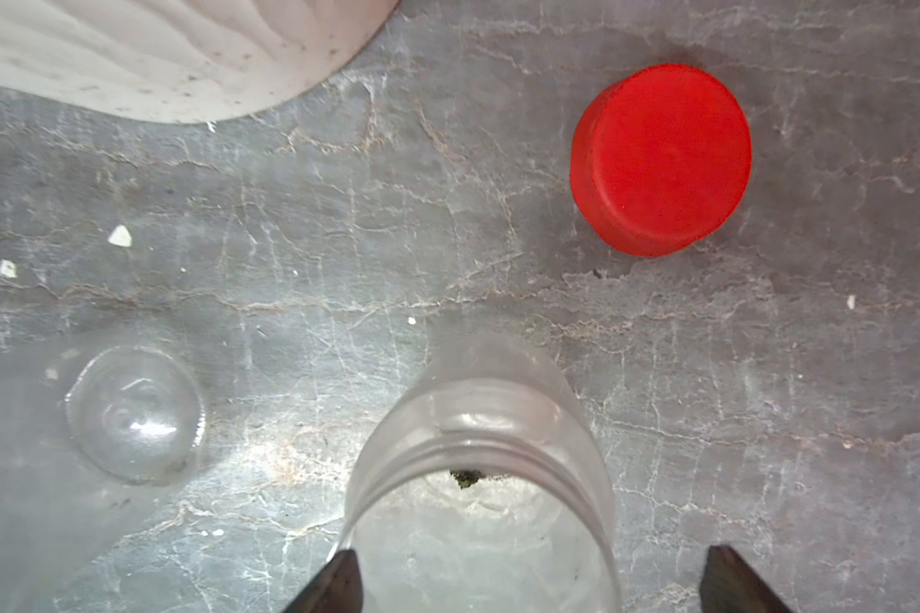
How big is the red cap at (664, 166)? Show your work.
Actual span ≈ 6.3 cm
Opposite edges: (620, 82), (701, 237)
Span in the image = √((701 − 620)² + (237 − 82)²) = 175 px
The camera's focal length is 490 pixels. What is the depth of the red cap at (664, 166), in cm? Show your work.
Distance from the camera = focal length × actual span / span in the image = 490 × 6.3 / 175 = 17.6 cm
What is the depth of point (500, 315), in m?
0.22
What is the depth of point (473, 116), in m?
0.21
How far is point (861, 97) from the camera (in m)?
0.22
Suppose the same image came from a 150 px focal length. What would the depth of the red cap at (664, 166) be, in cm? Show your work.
Distance from the camera = focal length × actual span / span in the image = 150 × 6.3 / 175 = 5.4 cm
